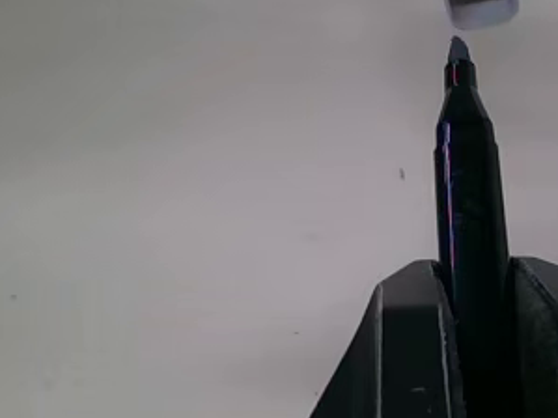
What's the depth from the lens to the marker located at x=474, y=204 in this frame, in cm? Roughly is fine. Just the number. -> 9
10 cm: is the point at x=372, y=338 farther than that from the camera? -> no
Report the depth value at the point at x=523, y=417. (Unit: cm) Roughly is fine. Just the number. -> 8
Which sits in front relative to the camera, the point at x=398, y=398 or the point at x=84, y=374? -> point at x=398, y=398
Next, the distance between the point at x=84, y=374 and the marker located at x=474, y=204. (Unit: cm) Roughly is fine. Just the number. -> 12
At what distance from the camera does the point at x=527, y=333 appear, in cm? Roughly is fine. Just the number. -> 8
